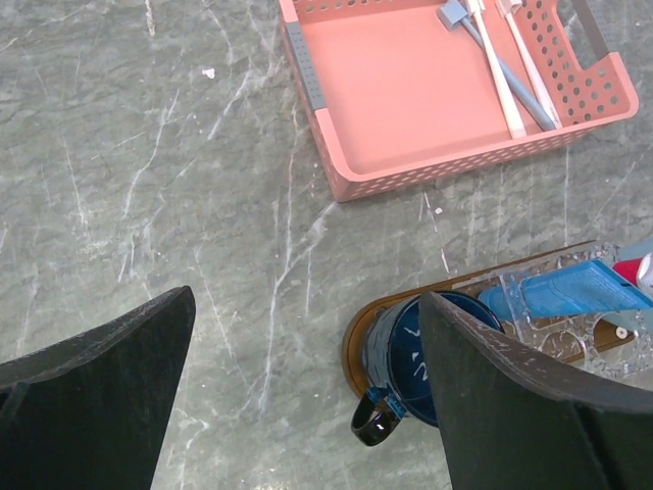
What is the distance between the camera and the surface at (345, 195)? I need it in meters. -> 0.387
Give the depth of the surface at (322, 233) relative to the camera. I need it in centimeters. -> 40.9
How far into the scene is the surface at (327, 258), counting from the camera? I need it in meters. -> 0.405
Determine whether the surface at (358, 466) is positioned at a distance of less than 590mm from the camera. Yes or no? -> yes
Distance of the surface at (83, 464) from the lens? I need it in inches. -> 3.2
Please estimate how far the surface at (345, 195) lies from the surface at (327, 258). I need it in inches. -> 2.4
